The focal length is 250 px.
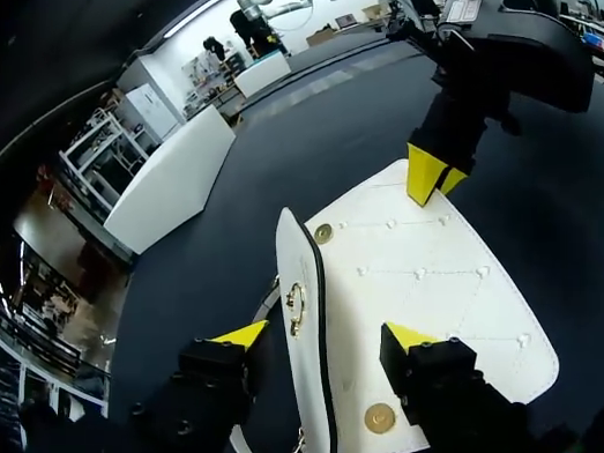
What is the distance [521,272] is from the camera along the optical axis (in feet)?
0.450

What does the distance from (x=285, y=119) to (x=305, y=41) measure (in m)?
4.689

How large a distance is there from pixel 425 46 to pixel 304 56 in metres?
2.056

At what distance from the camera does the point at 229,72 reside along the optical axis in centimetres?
438.6

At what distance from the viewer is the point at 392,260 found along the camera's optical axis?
0.156 meters

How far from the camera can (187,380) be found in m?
0.065

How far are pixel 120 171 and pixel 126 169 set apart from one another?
0.168 meters

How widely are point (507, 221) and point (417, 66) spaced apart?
561 mm

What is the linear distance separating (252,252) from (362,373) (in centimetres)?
23.5

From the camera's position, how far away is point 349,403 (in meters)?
0.112

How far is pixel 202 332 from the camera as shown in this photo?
0.278m

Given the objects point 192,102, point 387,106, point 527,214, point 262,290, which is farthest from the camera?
point 192,102

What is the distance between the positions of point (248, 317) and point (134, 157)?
4437 mm

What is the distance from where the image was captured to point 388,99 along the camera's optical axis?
0.432 metres

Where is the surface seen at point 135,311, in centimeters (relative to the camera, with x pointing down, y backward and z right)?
(17.6, -42.1, -37.0)

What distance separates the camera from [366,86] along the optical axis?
53.9 centimetres

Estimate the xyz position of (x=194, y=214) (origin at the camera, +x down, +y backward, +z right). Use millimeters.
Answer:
(-29, -513, -242)

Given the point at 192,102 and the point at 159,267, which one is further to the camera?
the point at 192,102

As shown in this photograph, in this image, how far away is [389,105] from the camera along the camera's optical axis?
0.411 m

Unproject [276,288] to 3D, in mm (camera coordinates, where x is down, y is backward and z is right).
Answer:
(67, -261, -28)

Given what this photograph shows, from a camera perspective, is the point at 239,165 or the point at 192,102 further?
the point at 192,102

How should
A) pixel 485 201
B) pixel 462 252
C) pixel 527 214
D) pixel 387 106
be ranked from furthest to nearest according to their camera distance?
pixel 387 106 → pixel 485 201 → pixel 527 214 → pixel 462 252

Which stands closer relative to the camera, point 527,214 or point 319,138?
point 527,214
